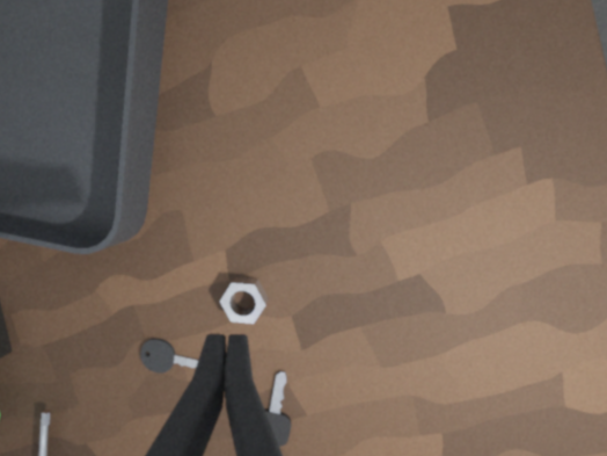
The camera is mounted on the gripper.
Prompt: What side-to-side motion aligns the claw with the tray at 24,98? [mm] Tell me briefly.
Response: Probably 146 mm to the left.

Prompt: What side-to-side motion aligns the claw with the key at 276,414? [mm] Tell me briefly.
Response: Probably 22 mm to the right.

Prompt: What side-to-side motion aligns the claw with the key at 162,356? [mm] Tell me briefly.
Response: Probably 58 mm to the left.

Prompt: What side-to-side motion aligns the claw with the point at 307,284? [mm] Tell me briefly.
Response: Probably 41 mm to the right.

